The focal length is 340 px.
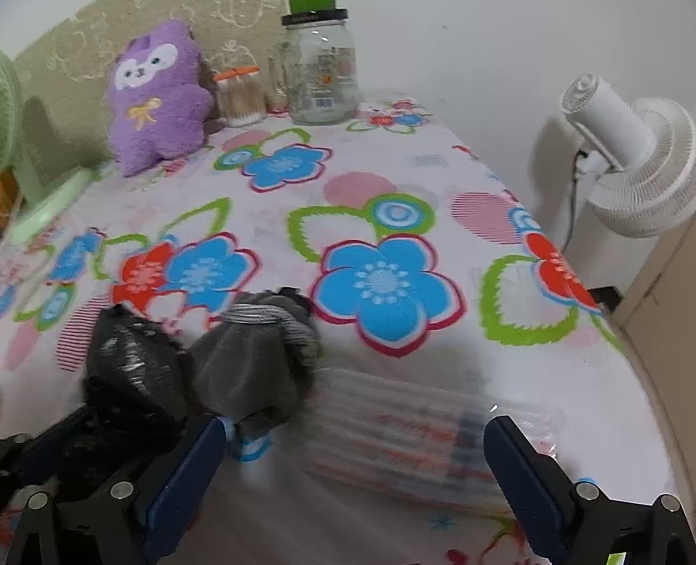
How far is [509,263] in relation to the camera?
189 millimetres

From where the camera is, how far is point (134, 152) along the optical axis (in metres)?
0.331

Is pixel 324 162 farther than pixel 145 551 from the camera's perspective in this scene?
Yes

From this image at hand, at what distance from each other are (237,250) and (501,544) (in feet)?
0.711

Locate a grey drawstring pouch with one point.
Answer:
(247, 368)

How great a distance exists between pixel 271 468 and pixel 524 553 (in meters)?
0.109

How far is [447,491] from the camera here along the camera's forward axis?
106mm

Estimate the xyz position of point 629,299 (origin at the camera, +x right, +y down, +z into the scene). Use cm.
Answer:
(101.5, 2.1, 90.2)

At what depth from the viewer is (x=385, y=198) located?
0.793ft

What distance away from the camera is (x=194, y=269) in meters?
0.205

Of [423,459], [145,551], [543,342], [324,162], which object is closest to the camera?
[145,551]

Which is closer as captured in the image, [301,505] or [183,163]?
[301,505]

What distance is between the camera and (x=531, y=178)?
0.617m

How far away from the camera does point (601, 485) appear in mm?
94

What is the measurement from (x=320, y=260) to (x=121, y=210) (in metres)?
0.244

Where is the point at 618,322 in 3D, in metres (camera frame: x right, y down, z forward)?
(1.024, 0.111, 0.966)

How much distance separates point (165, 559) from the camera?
0.287ft

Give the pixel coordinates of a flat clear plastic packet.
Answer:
(427, 444)

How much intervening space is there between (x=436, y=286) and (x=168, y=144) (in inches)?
13.85
